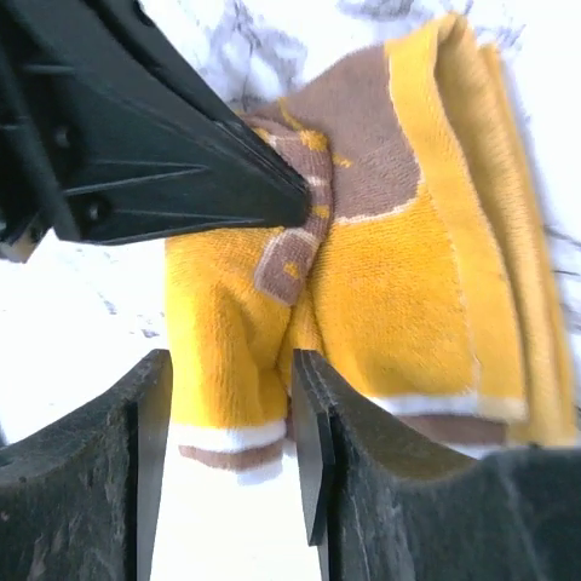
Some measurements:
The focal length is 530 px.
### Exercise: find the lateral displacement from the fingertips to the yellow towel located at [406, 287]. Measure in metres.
Right by 0.055 m.

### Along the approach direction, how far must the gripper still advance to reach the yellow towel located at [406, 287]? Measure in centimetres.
~2.9 cm.

